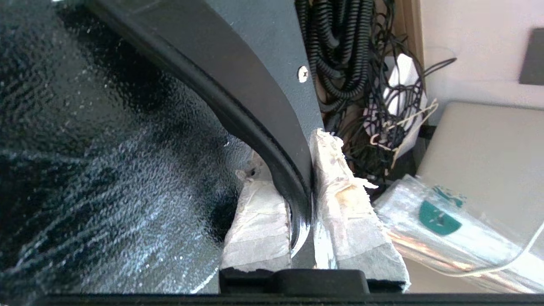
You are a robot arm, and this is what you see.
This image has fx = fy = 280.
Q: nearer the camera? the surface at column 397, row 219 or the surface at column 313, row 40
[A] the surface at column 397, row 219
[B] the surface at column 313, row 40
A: [B]
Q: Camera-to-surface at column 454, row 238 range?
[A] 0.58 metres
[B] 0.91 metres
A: [A]
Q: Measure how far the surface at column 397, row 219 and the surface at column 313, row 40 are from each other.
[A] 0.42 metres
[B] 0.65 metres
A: [A]
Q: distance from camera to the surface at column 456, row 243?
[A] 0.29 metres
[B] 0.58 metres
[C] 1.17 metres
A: [B]
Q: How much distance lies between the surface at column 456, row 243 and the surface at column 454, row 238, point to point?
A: 0.01 metres
